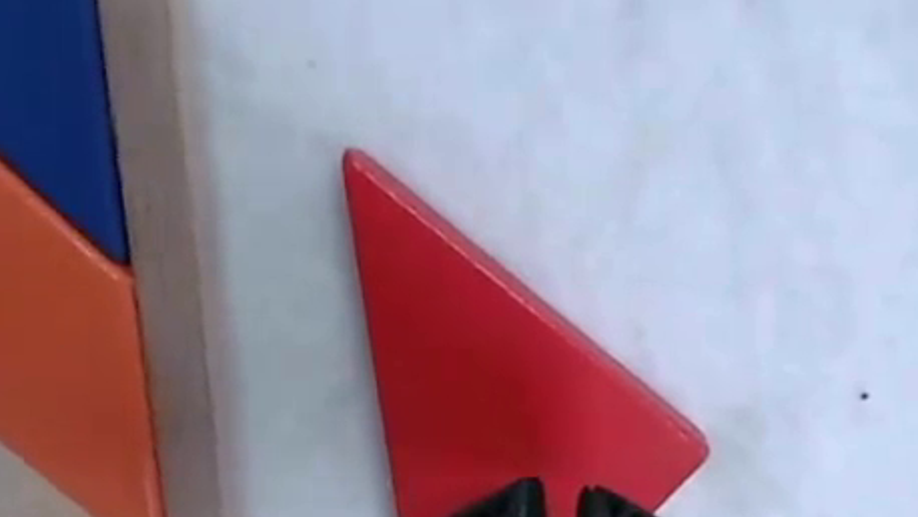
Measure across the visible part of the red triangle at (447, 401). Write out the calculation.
Real size ≈ 3.5 cm
Edges: (391, 469), (535, 296)
Size in the image = √((535 - 391)² + (469 - 296)²) = 225 px
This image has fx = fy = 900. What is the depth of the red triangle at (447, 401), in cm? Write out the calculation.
Distance = focal length · real size / size in the image = 900 · 3.5 / 225 = 14.0 cm
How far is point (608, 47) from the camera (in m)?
0.13
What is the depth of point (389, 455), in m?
0.14
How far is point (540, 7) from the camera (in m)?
0.12
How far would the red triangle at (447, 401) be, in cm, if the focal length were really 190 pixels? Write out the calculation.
Distance = focal length · real size / size in the image = 190 · 3.5 / 225 = 3.0 cm
